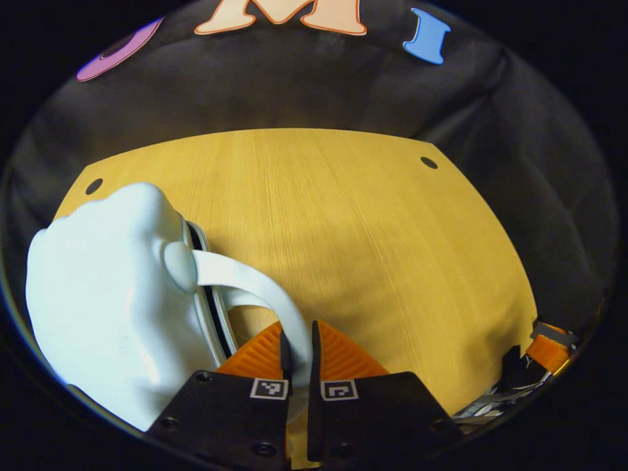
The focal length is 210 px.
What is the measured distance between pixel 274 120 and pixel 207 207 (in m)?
0.318

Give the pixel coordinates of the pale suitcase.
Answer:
(110, 301)

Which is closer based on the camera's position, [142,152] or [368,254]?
[368,254]

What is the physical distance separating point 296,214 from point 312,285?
0.125m

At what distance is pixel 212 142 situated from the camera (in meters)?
0.397

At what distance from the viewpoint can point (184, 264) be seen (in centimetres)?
13.2

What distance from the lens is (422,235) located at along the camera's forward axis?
33.0 cm

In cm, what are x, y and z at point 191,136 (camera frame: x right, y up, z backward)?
(-30.2, 28.4, -40.1)

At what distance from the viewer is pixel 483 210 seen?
420 mm

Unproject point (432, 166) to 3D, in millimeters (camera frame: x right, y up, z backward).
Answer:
(326, 215, -479)

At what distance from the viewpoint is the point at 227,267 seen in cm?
14.4

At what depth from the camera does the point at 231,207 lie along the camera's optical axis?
0.986ft

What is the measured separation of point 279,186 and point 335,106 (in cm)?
31.5

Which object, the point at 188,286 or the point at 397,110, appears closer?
the point at 188,286

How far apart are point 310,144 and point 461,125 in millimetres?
544

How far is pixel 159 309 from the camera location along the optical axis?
0.335 ft

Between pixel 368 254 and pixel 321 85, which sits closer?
pixel 368 254

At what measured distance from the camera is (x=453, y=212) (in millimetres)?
383
